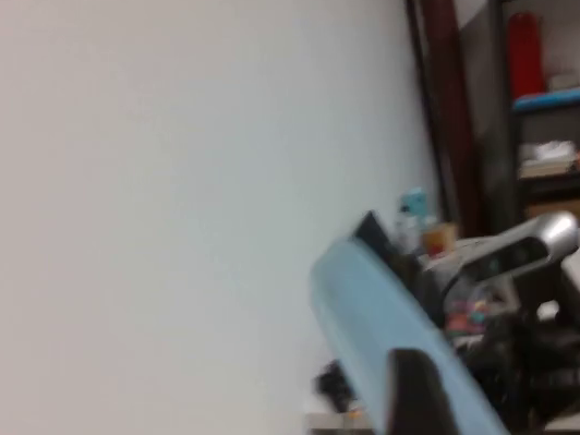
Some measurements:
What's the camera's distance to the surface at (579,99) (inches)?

61.6 inches.

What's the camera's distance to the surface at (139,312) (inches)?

25.3 inches.

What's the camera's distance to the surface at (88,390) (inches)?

22.7 inches.

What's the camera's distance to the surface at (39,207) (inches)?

21.6 inches.

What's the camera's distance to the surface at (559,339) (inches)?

15.6 inches.

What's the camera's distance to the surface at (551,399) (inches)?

15.5 inches.

